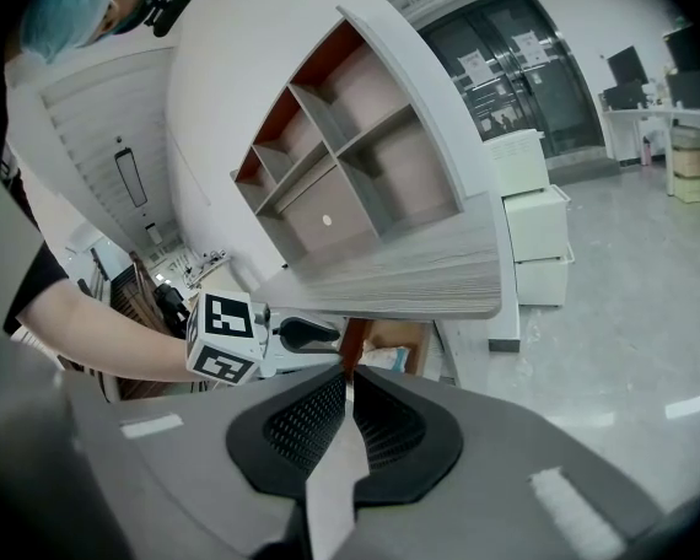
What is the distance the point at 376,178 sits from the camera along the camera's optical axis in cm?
55.9

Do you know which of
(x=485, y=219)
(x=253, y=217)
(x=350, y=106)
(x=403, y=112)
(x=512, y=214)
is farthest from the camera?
(x=253, y=217)

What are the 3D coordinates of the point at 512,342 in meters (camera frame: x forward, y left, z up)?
(0.628, -0.699, -0.271)

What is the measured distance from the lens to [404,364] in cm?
30.3

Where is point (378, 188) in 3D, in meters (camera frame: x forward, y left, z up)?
(0.575, -0.096, 0.304)

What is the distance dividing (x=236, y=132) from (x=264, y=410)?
48.78 inches

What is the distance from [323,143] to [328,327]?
0.512 metres

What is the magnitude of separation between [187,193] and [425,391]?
2.822 metres

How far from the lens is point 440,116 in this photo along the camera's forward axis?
13.65 inches

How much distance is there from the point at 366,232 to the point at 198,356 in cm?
63.3

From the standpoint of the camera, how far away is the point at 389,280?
295mm

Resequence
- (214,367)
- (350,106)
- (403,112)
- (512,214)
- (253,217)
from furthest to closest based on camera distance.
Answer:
(253,217) > (512,214) > (350,106) > (403,112) > (214,367)

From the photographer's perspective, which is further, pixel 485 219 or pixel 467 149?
pixel 467 149

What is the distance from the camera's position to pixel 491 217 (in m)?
0.280

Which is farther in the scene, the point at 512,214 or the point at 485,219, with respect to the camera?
the point at 512,214

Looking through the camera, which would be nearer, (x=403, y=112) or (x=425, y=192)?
(x=403, y=112)

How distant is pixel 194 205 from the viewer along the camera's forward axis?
176.8cm

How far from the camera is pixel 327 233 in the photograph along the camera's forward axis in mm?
857

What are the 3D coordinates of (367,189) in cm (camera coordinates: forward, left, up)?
(53.8, -5.5, 27.9)

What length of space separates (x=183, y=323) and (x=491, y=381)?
148.40 inches

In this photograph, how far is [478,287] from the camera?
17.7cm

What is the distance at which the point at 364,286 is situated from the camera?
32.5 cm

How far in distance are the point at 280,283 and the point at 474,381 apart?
761 millimetres
